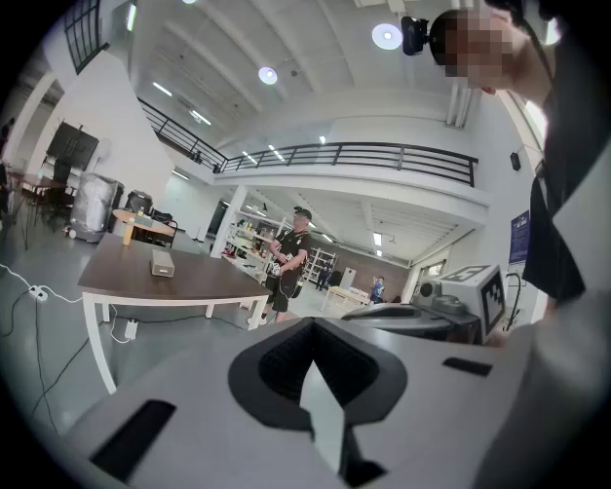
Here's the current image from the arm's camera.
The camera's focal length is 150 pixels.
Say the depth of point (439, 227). 2.41 m
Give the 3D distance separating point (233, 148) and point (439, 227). 9.25 m
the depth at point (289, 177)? 3.00 m
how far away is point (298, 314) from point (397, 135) 4.41 m
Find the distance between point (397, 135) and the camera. 2.31 m
